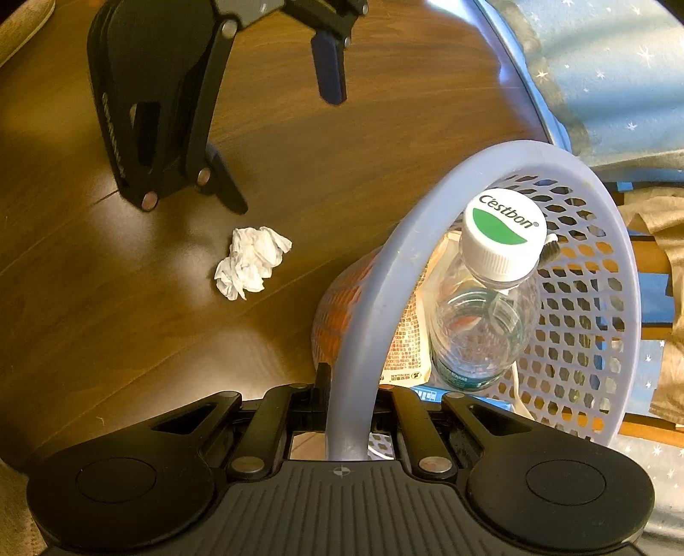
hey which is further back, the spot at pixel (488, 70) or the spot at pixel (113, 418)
The more distant is the spot at pixel (488, 70).

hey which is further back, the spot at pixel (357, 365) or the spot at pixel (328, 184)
The more distant is the spot at pixel (328, 184).

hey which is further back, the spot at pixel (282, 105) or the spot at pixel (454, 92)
The more distant is the spot at pixel (454, 92).

